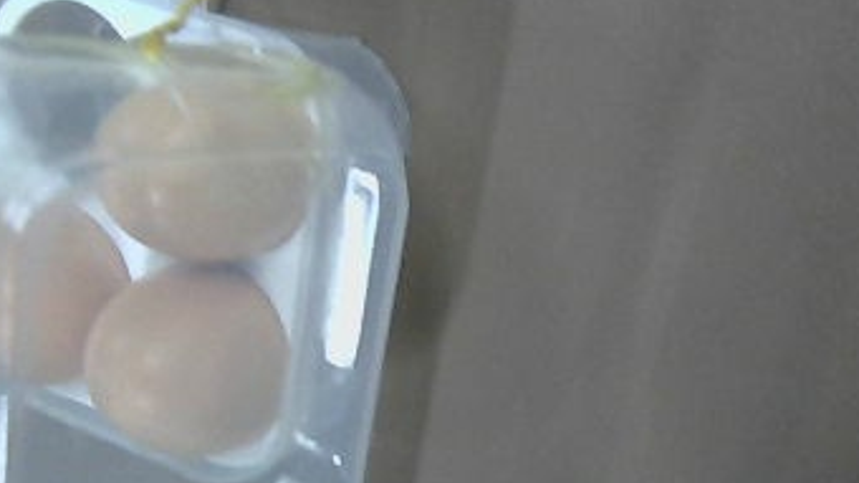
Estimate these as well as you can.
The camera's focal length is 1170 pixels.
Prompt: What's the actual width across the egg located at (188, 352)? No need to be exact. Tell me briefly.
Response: Something like 4 centimetres.

